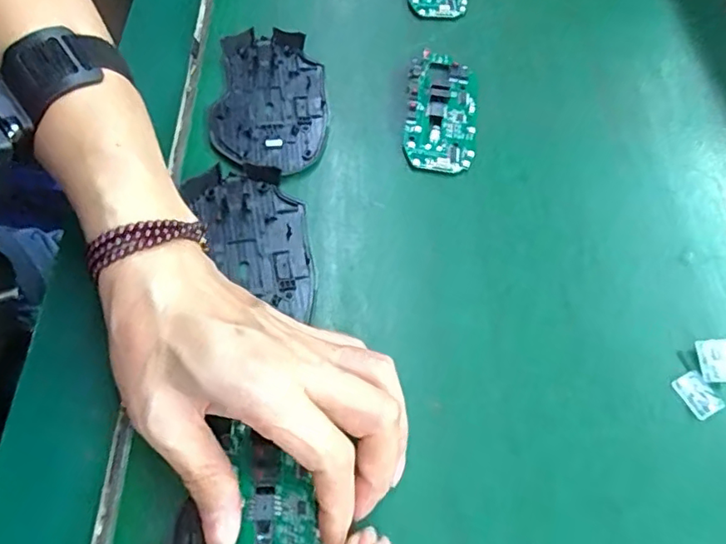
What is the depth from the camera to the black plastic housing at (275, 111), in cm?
37.1
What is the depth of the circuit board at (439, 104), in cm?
37.3
